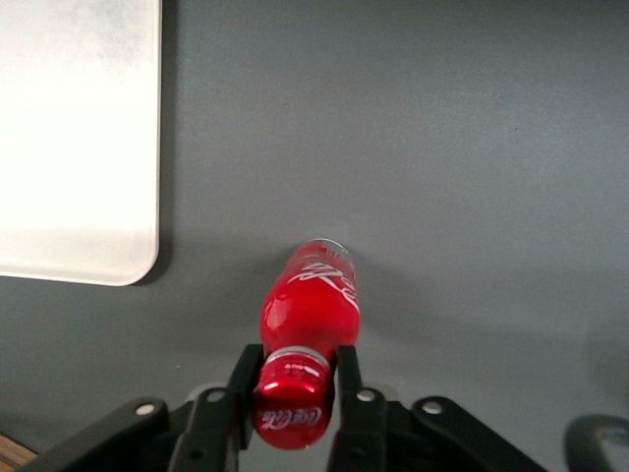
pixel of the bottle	column 307, row 306
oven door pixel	Oven door not found
